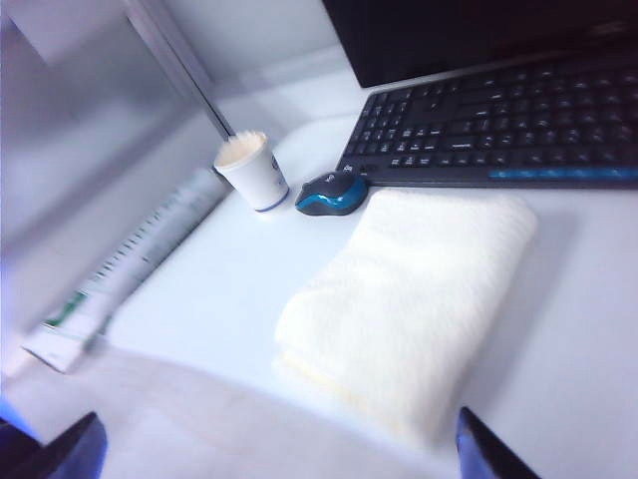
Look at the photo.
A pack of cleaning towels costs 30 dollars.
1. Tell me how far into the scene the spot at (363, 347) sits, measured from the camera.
32 cm
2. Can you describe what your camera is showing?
A folded white cloth lies on a white table near a black keyboard, a computer mouse, a small cup full of thin sticks and a long white tube-like package.
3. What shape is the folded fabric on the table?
It is roughly rectangular.
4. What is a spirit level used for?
A spirit level is used to check whether a surface is perfectly horizontal or vertical.
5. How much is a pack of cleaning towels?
30 dollars.
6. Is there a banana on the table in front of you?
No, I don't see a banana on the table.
